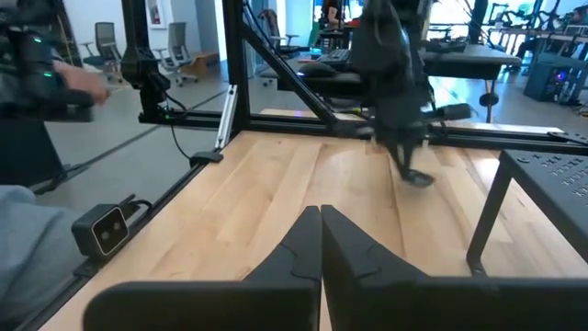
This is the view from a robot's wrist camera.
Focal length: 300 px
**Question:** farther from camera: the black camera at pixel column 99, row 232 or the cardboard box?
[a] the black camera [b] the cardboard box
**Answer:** [b]

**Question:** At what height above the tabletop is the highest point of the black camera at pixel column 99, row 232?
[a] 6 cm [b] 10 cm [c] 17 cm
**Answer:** [a]

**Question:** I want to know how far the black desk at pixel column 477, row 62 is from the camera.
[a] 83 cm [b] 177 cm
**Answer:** [a]

